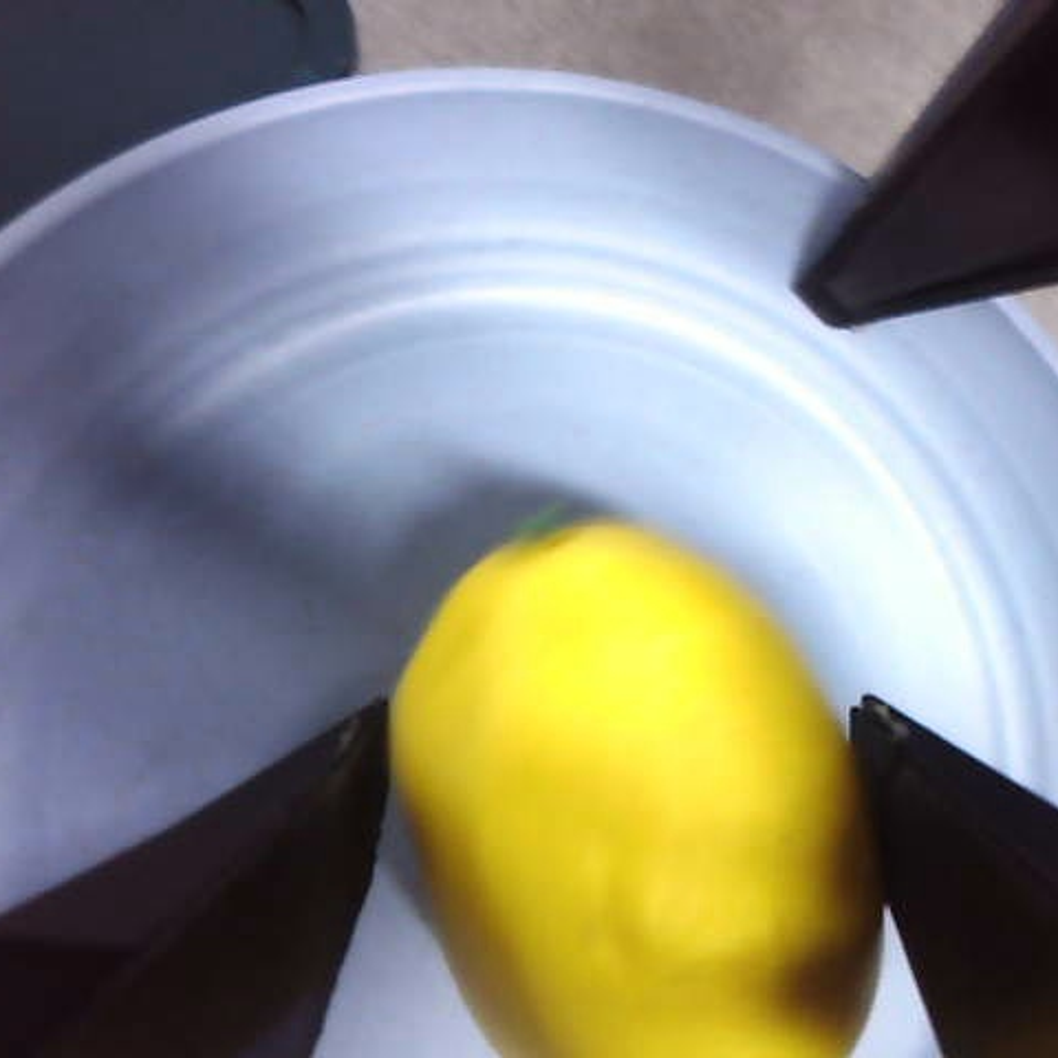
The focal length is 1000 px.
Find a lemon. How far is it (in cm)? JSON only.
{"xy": [624, 776], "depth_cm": 10.7}
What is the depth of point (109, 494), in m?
0.16
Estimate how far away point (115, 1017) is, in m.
0.07
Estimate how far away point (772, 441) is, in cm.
19.5
